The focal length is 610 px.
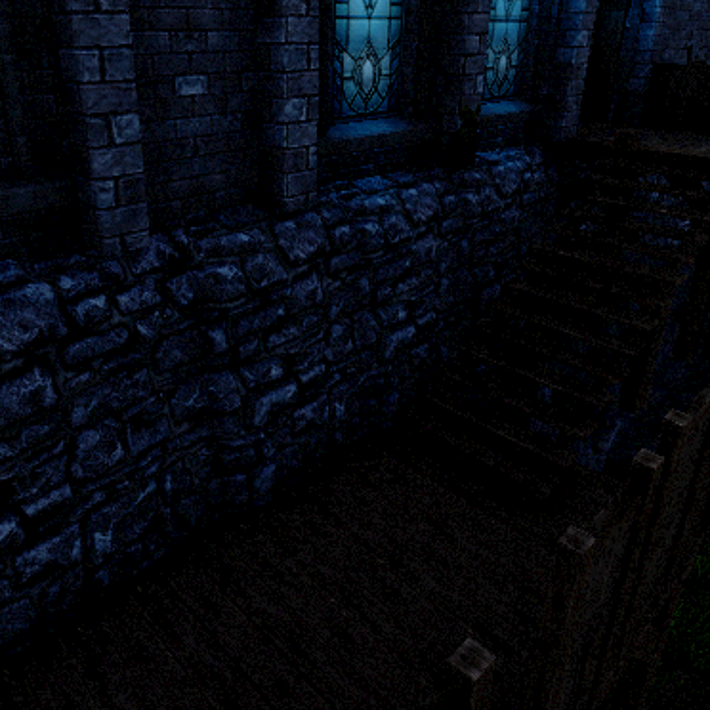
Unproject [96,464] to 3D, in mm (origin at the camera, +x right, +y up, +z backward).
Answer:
(-2215, -914, -5145)

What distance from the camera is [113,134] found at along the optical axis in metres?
4.41

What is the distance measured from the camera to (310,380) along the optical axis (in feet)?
22.3

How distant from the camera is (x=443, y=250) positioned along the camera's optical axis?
8.07 metres

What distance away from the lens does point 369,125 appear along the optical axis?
710 centimetres

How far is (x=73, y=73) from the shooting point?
13.7ft

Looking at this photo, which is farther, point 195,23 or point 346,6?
point 346,6

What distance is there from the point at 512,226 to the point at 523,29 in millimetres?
2972

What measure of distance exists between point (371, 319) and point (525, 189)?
12.3 feet

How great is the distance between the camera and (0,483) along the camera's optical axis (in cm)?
454

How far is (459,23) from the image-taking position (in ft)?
23.8

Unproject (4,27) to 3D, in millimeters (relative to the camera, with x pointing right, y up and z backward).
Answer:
(-2486, 2319, -3828)

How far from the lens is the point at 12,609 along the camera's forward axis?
4.86m

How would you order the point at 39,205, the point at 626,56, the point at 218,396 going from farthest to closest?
the point at 626,56, the point at 218,396, the point at 39,205

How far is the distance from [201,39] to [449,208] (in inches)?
160

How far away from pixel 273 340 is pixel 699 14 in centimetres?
1356

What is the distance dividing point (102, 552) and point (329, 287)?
338 centimetres

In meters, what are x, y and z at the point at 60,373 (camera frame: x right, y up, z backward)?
(-2.34, -0.13, -4.66)

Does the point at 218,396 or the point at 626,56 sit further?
the point at 626,56

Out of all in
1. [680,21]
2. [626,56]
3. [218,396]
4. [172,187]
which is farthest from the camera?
[680,21]

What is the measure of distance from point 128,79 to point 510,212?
20.3ft

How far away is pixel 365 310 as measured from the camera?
7.31 meters
